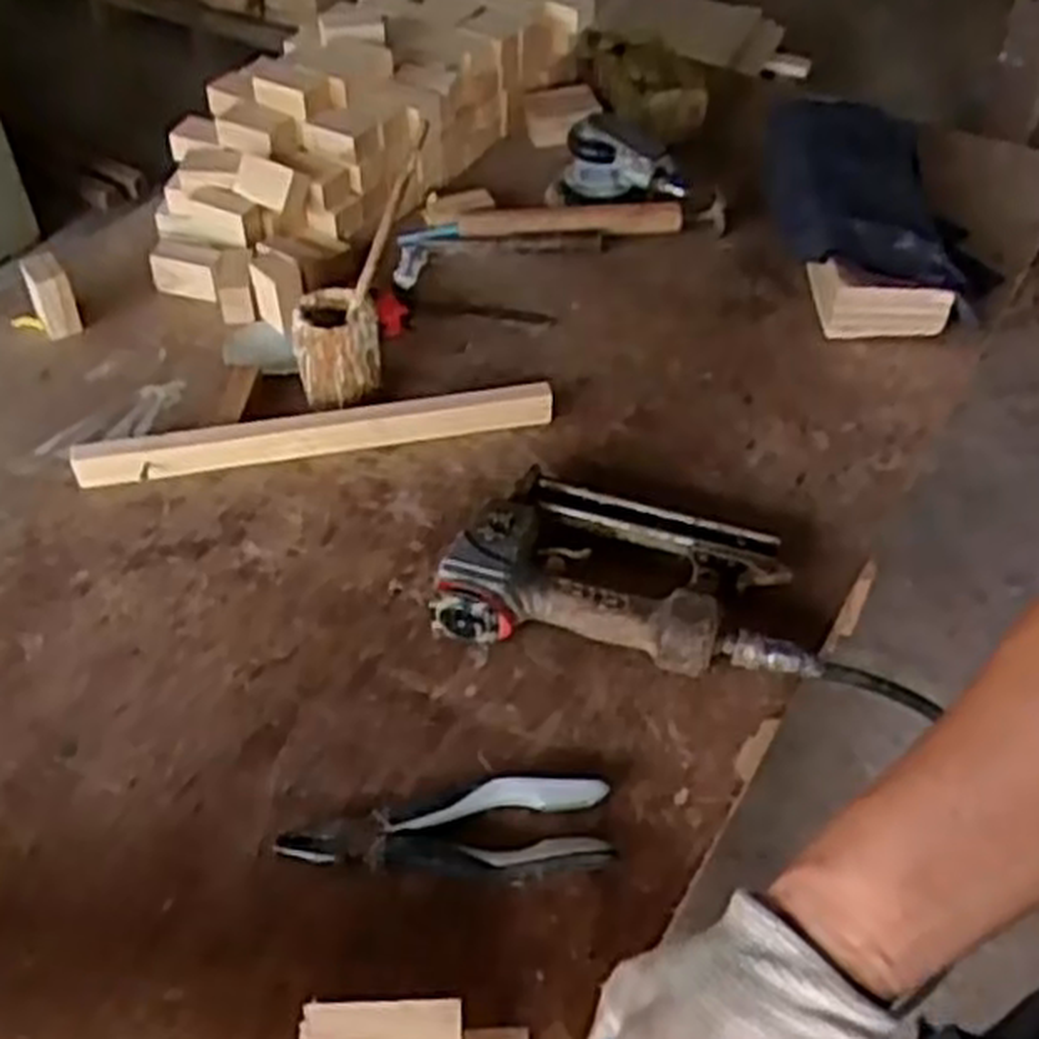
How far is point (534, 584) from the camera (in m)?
0.740
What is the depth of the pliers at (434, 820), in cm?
64.7
